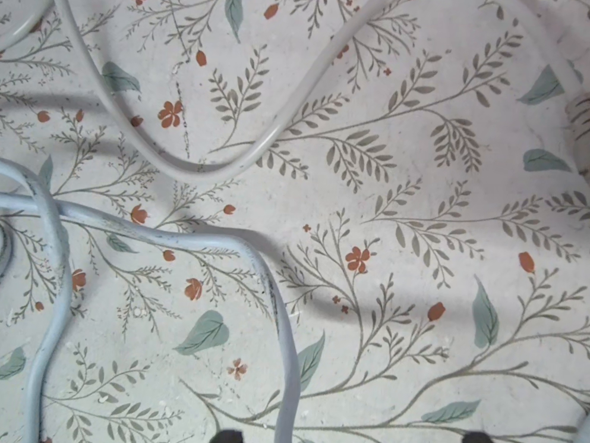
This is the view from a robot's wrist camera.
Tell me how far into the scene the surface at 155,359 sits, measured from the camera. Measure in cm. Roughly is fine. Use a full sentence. The distance from the camera to the surface at 155,359 is 24 cm.
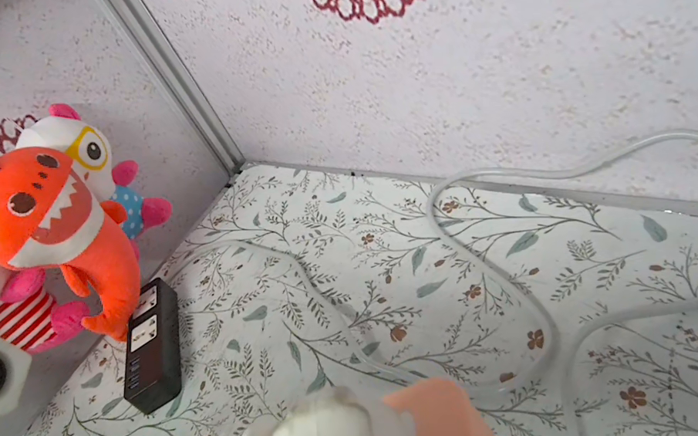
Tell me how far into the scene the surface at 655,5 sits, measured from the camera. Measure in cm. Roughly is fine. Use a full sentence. The distance from the camera to the surface at 655,5 is 38 cm.
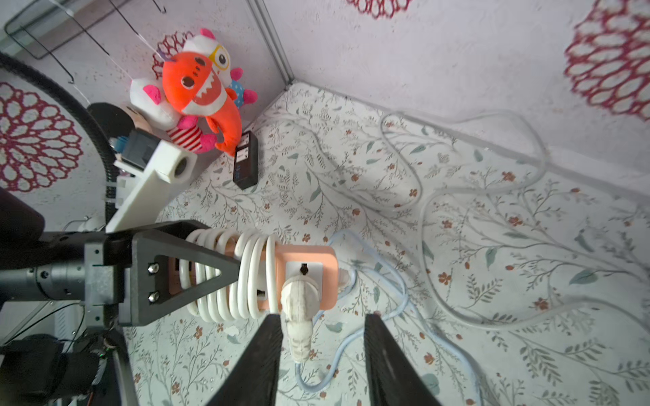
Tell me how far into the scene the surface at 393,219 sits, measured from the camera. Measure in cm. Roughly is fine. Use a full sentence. The distance from the camera to the surface at 393,219 is 40 cm.
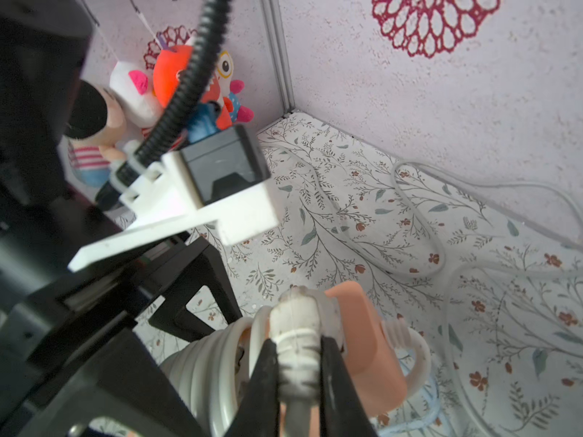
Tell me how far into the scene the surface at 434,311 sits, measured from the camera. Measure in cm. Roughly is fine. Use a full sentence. The distance from the camera to the surface at 434,311 is 31 cm.
